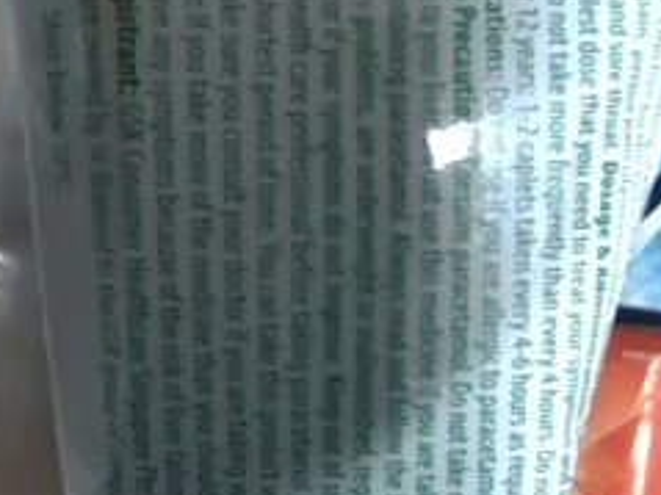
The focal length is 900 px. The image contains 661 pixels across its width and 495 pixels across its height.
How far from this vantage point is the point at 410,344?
2.64 inches

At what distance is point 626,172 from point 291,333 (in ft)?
0.09

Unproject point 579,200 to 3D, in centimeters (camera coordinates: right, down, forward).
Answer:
(1.8, -0.3, 6.7)

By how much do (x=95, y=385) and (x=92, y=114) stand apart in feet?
0.07

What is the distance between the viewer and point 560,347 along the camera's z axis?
0.07 metres

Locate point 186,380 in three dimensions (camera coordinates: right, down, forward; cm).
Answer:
(-1.1, 1.0, 6.6)

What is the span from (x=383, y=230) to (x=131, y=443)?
0.97 inches

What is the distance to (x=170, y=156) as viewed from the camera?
63 millimetres

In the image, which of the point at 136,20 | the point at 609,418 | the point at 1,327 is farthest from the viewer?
the point at 1,327

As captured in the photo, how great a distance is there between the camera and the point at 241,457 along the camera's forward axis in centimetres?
6.8

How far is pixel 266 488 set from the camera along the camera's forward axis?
0.224 ft

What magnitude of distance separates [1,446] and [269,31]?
231mm

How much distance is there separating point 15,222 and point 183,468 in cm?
20.8

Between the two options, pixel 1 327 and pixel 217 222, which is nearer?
pixel 217 222

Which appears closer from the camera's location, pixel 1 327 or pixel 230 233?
pixel 230 233

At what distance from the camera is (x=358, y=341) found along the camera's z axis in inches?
2.62

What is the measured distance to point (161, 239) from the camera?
0.06m

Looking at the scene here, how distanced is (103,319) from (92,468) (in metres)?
0.01

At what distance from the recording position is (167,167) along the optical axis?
63 mm

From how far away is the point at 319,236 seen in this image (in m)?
0.07

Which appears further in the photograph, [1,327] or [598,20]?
[1,327]

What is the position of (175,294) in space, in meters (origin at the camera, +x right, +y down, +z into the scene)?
(-0.011, 0.003, 0.065)

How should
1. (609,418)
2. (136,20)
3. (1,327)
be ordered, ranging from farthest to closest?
(1,327)
(609,418)
(136,20)
